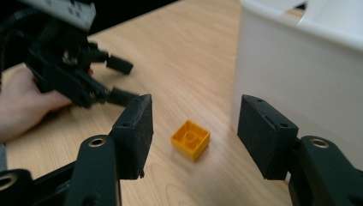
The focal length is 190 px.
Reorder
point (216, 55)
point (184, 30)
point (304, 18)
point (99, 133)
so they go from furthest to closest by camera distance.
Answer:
point (184, 30) → point (216, 55) → point (99, 133) → point (304, 18)

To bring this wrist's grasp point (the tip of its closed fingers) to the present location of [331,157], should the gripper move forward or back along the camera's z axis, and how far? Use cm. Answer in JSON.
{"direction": "back", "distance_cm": 5.2}

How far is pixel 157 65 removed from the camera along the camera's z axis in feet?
1.091

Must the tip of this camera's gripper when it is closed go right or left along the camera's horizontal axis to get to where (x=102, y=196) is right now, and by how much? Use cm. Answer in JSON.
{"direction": "left", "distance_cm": 2.9}

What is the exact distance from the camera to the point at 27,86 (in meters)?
0.230

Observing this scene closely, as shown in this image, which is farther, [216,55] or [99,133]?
[216,55]

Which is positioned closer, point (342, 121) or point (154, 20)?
point (342, 121)

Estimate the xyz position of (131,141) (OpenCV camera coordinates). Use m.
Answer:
(-0.020, 0.015, 0.074)

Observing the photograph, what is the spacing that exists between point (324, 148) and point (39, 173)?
10.57 inches

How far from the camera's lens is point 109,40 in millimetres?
417

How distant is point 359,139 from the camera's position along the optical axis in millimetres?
94

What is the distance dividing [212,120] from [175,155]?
0.215ft

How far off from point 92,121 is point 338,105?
26.4cm

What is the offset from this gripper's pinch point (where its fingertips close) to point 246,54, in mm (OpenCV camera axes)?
(38, -41, 20)

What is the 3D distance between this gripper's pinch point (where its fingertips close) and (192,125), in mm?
100

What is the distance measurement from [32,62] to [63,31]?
52mm

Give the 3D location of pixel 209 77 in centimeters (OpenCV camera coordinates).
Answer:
(4.5, -4.1, 29.7)

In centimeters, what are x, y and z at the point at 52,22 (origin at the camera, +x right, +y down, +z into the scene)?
(-13.5, -8.4, 19.4)

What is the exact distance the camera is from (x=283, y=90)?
0.392ft

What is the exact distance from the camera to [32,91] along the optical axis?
0.752 feet

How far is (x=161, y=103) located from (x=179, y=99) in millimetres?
26

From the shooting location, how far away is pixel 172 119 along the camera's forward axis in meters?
0.247

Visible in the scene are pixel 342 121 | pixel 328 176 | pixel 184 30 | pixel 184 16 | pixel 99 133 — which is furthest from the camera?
pixel 184 16

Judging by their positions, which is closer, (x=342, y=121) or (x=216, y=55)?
(x=342, y=121)

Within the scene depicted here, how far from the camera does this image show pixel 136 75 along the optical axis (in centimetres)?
32.1

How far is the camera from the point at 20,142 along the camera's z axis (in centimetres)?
24.7

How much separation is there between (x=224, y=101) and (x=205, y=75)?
0.213ft
